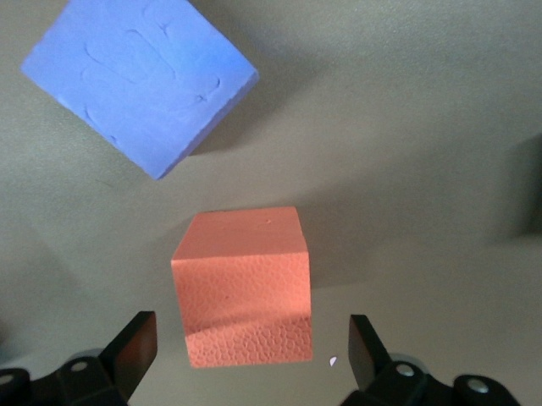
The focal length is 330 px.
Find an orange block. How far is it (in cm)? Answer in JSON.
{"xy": [240, 262], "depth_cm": 14.1}
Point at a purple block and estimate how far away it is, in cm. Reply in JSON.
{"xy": [144, 69], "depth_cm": 11.6}
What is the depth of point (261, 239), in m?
0.158
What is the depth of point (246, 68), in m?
0.117
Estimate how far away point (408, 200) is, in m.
0.198
